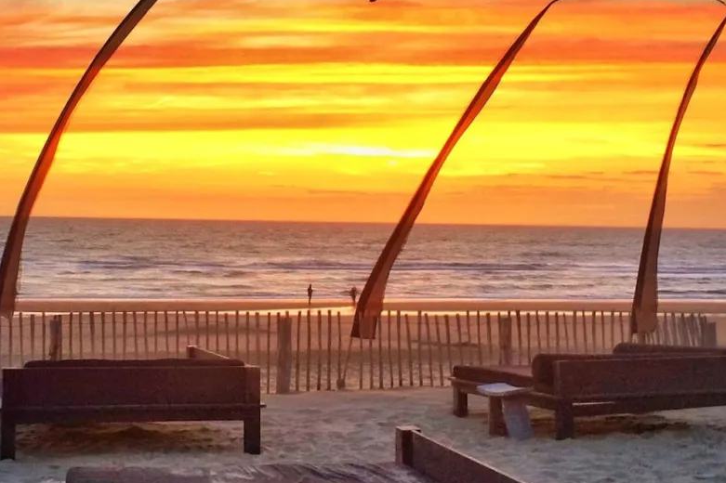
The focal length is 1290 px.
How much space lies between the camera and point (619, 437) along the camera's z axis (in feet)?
35.0

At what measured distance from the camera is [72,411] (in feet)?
29.7

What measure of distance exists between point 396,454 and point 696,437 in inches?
198

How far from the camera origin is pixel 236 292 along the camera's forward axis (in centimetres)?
4241

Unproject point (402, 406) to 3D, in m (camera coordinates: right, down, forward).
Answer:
(0.37, 1.56, 12.32)

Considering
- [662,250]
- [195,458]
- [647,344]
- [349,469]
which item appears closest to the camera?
[349,469]

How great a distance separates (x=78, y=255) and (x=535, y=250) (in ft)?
95.7

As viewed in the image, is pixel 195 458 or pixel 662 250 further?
pixel 662 250

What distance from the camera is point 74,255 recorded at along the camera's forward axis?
196ft

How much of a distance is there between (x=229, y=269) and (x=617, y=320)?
124ft

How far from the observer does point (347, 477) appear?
5.89m

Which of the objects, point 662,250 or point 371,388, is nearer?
point 371,388

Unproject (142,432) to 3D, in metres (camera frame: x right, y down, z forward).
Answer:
(-1.79, 1.56, 10.38)

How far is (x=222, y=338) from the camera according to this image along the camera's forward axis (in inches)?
799

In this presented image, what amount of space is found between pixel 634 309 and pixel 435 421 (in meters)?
3.11

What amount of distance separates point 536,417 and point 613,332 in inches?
215

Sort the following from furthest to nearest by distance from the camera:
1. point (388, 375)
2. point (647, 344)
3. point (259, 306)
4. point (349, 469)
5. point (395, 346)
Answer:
point (259, 306) > point (395, 346) > point (388, 375) > point (647, 344) > point (349, 469)

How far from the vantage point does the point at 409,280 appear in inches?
1955

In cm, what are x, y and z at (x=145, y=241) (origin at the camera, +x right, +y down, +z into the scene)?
(-1277, 5, 7504)

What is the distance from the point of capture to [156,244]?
72.3 m

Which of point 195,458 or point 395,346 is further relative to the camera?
point 395,346

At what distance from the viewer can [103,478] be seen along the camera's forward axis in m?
5.57

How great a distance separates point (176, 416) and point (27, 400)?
1.10 m
